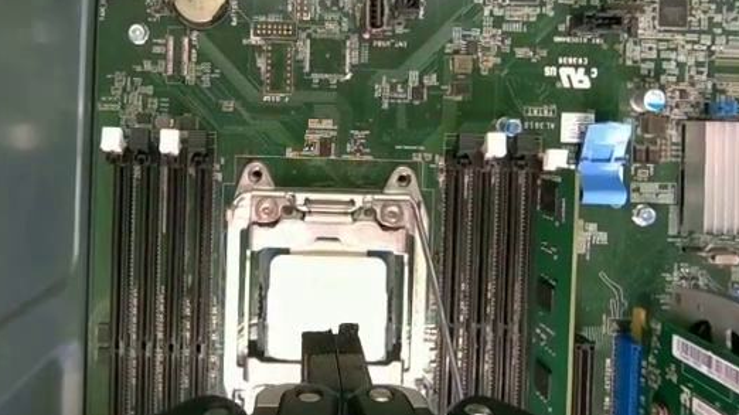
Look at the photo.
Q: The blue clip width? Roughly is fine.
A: 17 mm
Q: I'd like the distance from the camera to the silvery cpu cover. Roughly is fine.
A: 208 mm
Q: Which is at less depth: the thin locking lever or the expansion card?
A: the expansion card
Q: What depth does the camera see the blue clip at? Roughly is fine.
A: 209 mm
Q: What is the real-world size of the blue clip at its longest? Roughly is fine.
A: 31 mm
